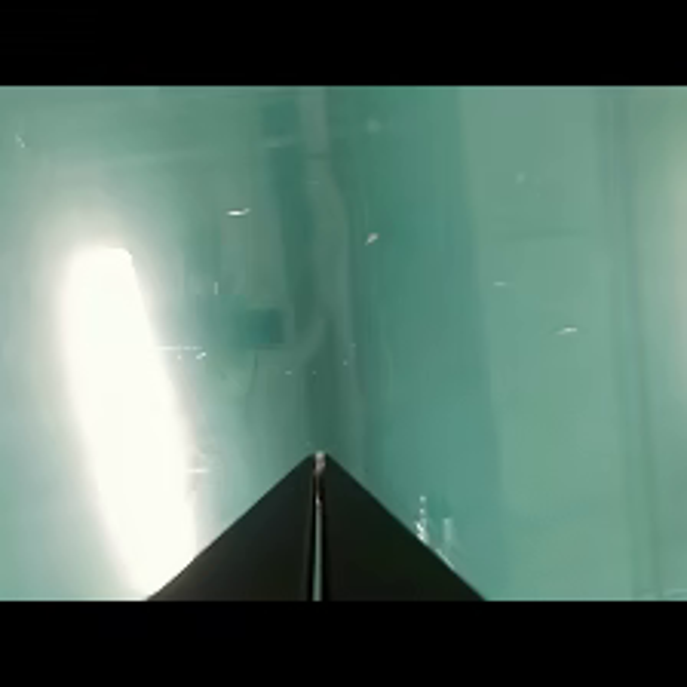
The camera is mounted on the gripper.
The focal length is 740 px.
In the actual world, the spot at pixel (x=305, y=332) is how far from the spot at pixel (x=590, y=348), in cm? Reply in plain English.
Roughly 17.0 cm in a straight line.
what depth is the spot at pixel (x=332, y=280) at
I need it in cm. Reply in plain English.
About 40.9 cm.
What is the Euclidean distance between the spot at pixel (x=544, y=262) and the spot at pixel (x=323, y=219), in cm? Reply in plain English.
Best guess: 13.0 cm.
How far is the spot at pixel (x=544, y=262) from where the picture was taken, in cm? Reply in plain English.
42.3 cm, roughly.
